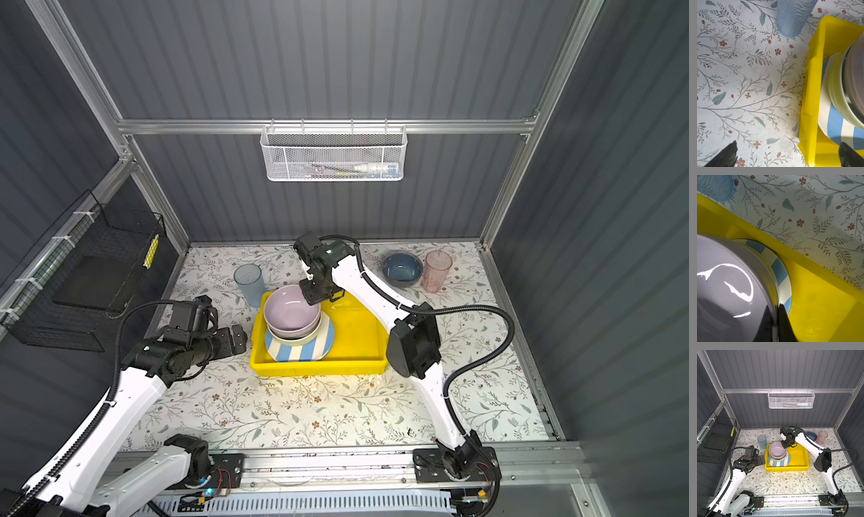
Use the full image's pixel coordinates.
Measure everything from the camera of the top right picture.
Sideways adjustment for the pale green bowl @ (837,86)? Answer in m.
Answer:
right by 0.08
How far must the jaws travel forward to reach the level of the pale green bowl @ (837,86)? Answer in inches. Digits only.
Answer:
3
